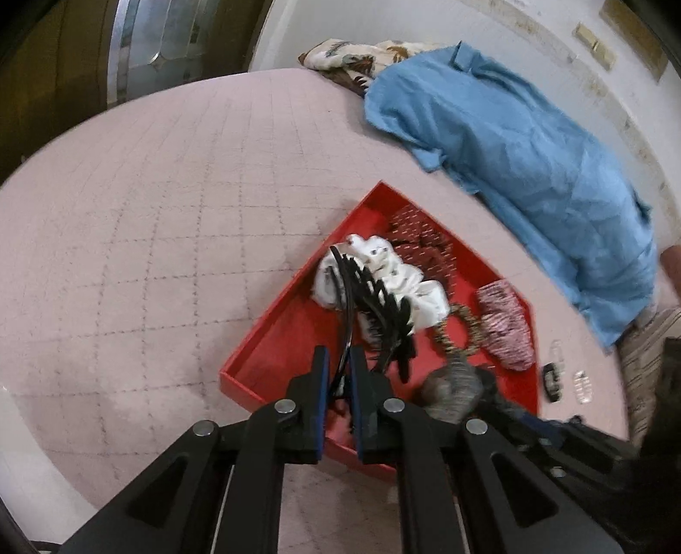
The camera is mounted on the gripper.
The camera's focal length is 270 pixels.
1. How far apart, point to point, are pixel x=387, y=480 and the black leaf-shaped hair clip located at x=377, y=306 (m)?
0.105 m
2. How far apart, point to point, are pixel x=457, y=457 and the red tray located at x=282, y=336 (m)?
0.118 m
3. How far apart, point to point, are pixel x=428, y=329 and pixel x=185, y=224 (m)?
0.211 m
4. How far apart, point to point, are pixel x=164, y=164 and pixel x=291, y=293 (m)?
0.200 m
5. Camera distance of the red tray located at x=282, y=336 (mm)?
154 mm
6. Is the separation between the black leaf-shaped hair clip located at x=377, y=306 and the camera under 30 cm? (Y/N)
Y
